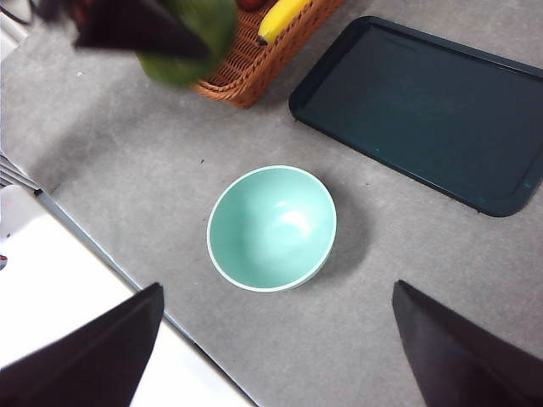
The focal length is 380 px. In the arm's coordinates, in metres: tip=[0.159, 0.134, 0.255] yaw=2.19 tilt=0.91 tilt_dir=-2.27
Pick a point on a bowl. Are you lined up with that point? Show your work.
Bowl: pixel (271, 227)
Spot straight below the gripper: (364, 367)
Offset right in the picture ≈ -0.078 m
Offset up in the picture ≈ 0.133 m
Picture right, in the arm's axes = (cos(yaw), sin(yaw)) = (cos(2.19), sin(2.19)) = (-0.580, 0.814)
Picture up, in the arm's axes = (-sin(yaw), cos(yaw)) = (-0.814, -0.580)
Move = offset right * picture right + offset up * picture up = -0.078 * (-0.580, 0.814) + 0.133 * (-0.814, -0.580) = (-0.063, -0.141) m
Goal = tip + move = (0.159, 0.134) + (-0.063, -0.141) = (0.096, -0.007) m
Distance to move = sqrt((-0.063)^2 + (-0.141)^2) = 0.154 m
Lined up (within 0.02 m)? 0.154 >= 0.02, so no
